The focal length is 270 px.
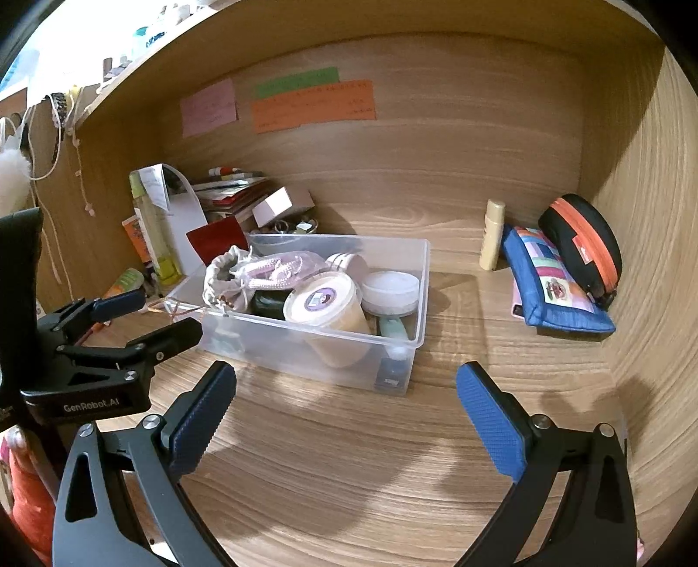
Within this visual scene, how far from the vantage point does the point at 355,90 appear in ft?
1.013

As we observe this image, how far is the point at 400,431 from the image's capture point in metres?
0.191

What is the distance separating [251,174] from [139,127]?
320 millimetres

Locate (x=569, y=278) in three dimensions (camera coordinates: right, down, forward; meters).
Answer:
(0.248, -0.012, 0.221)

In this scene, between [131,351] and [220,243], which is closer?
[131,351]

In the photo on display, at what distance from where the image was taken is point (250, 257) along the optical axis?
0.285 meters

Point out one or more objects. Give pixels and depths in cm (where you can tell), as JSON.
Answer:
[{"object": "blue zip pouch", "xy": [554, 284], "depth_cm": 21.9}, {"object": "cream tube", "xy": [491, 235], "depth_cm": 32.2}, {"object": "orange zip", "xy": [580, 244]}]

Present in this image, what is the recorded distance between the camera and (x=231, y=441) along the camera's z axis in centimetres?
19.2

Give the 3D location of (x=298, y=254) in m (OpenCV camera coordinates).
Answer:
(-0.045, -0.034, 0.257)

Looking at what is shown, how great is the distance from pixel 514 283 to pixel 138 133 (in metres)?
0.736

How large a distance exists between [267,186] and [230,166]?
0.323 ft

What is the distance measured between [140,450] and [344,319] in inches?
6.59

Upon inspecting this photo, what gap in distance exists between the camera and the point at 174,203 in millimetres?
359

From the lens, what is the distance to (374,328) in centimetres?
27.3

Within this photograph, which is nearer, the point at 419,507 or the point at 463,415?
the point at 419,507

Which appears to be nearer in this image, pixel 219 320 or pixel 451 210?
pixel 219 320

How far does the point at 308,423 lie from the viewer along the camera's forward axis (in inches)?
8.11

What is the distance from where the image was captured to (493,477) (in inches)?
5.59
